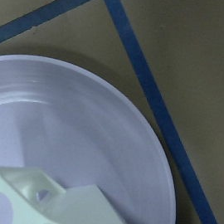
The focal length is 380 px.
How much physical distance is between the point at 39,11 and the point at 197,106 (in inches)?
4.94

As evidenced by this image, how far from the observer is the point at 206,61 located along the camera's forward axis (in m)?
0.264

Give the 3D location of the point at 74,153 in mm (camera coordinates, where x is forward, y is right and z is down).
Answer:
(264, -26, 28)

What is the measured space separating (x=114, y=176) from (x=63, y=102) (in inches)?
2.43

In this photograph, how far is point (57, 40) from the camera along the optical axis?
0.260 meters

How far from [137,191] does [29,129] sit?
8.5 cm

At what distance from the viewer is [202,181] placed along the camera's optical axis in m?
0.271

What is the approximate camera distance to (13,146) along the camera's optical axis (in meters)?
0.263

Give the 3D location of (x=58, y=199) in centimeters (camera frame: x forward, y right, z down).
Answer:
(25.6, -3.6, 5.9)

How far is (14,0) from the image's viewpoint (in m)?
0.257

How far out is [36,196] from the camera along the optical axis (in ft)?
0.858

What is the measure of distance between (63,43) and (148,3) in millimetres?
62

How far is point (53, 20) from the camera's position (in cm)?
25.8

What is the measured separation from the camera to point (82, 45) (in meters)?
0.261

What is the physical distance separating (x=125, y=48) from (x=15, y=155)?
4.18 inches

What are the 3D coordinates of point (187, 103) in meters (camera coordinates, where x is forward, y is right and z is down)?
(0.266, 0.051, -0.005)

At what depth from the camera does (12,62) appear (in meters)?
0.241
